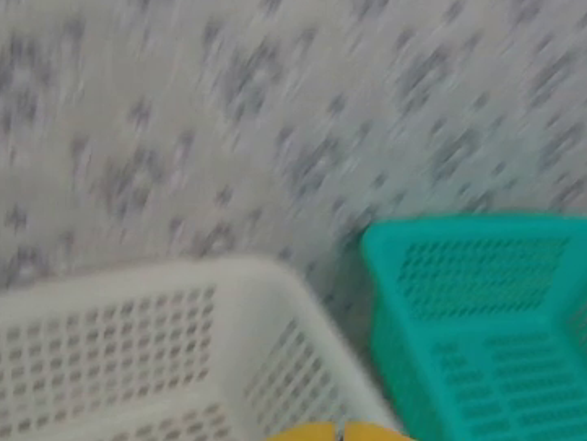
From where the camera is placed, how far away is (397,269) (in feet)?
1.61

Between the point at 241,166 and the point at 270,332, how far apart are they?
4.34 inches

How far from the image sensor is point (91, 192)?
34.9 cm

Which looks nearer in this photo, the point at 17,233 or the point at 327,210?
the point at 17,233

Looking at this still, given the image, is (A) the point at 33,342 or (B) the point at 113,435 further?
(B) the point at 113,435

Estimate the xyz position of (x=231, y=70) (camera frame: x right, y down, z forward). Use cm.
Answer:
(-3.1, -7.7, 32.9)

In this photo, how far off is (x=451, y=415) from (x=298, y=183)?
0.556ft

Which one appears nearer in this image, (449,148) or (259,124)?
(259,124)

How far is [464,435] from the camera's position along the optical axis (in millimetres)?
357

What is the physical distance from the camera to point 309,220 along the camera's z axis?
17.46 inches

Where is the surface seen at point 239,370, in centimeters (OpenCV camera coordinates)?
(-3.6, 10.2, 43.6)

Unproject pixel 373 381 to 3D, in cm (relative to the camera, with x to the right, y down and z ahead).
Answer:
(6.3, 12.7, 50.2)

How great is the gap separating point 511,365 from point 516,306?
0.192ft

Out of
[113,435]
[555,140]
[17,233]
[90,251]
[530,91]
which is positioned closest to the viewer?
[17,233]

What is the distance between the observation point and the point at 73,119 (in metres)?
0.31

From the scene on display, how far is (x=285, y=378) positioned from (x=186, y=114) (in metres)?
0.18

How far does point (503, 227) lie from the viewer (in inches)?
20.06

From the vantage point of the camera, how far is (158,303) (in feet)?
1.28

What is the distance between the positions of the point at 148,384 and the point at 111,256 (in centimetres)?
9.3

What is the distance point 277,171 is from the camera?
1.300 ft

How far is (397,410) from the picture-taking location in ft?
1.50

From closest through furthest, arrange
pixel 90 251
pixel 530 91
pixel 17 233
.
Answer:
pixel 17 233, pixel 90 251, pixel 530 91

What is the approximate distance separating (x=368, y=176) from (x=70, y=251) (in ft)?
0.64
